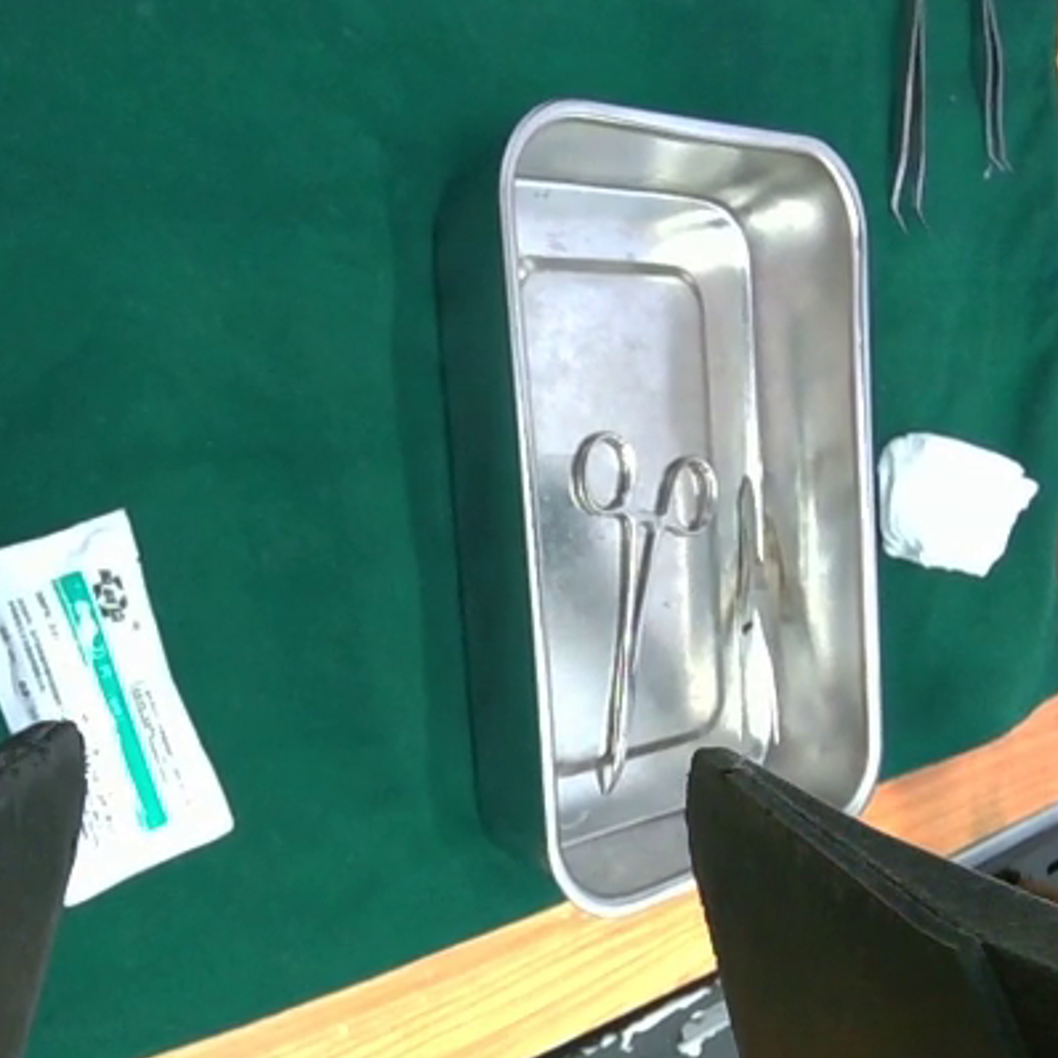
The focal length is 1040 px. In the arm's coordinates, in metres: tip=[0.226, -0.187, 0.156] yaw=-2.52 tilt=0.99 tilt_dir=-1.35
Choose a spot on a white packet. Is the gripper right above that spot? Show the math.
White packet: pixel (54, 610)
Where the gripper would land: (102, 700)
Error right in the picture ≈ -0.014 m
Error up in the picture ≈ 0.024 m
Picture right, in the arm's axes = (cos(yaw), sin(yaw)) = (cos(-2.52), sin(-2.52)) = (-0.813, -0.582)
Picture up, in the arm's axes = (-sin(yaw), cos(yaw)) = (0.582, -0.813)
Move = error right × picture right + error up × picture up = -0.014 × (-0.813, -0.582) + 0.024 × (0.582, -0.813) = (0.025, -0.011) m
Goal = tip + move = (0.226, -0.187) + (0.025, -0.011) = (0.251, -0.198) m
Length of the move = √(0.025² + (-0.011)²) = 0.027 m
Lined up (within 0.02 m)? 0.027 ≥ 0.02, so no
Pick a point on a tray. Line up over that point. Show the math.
Tray: pixel (655, 272)
Where the gripper would land: (102, 700)
Error right in the picture ≈ 0.191 m
Error up in the picture ≈ 0.151 m
Picture right, in the arm's axes = (cos(yaw), sin(yaw)) = (cos(-2.52), sin(-2.52)) = (-0.813, -0.582)
Picture up, in the arm's axes = (-sin(yaw), cos(yaw)) = (0.582, -0.813)
Move = error right × picture right + error up × picture up = 0.191 × (-0.813, -0.582) + 0.151 × (0.582, -0.813) = (-0.067, -0.234) m
Goal = tip + move = (0.226, -0.187) + (-0.067, -0.234) = (0.159, -0.421) m
Length of the move = √((-0.067)² + (-0.234)²) = 0.243 m
Lined up already (within 0.02 m)? 0.243 ≥ 0.02, so no
